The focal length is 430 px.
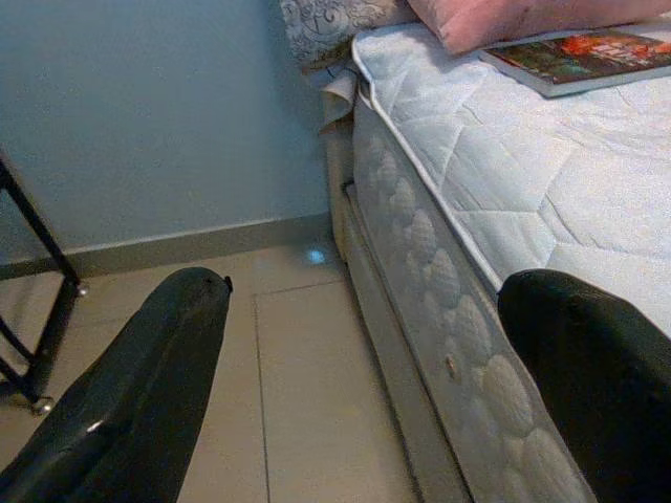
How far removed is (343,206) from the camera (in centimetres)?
92.0

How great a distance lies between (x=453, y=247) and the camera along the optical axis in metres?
0.40

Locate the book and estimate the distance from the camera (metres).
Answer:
(587, 58), 0.499 metres

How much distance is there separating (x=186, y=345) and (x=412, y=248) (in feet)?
1.47

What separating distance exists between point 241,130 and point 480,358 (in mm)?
771

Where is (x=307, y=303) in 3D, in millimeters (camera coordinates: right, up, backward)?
(-67, -131, -1005)

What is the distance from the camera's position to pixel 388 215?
595 millimetres

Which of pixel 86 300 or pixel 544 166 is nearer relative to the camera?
pixel 544 166

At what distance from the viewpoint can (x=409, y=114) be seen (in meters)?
0.53

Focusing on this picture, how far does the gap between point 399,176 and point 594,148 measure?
0.22m

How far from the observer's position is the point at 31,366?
0.88 meters

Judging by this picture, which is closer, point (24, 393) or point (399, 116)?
point (399, 116)

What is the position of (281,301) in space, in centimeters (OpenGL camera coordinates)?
(-13.0, -12.8, -101.9)

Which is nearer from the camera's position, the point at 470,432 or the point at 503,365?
the point at 503,365

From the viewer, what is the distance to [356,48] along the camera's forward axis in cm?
67.3

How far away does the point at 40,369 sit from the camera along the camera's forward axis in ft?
2.92

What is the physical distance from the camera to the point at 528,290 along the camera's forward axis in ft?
0.30

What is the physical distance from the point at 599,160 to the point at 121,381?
39.4cm
